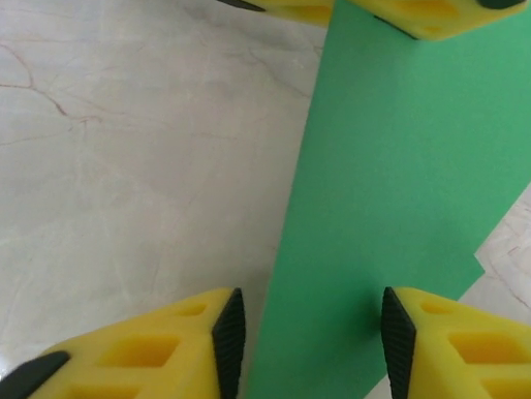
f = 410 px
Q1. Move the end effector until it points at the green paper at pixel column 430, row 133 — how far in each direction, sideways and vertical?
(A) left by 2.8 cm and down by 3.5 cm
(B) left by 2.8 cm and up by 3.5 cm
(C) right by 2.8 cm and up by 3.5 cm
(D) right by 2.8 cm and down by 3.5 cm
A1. (C) right by 2.8 cm and up by 3.5 cm

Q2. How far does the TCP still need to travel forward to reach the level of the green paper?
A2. 2.1 cm

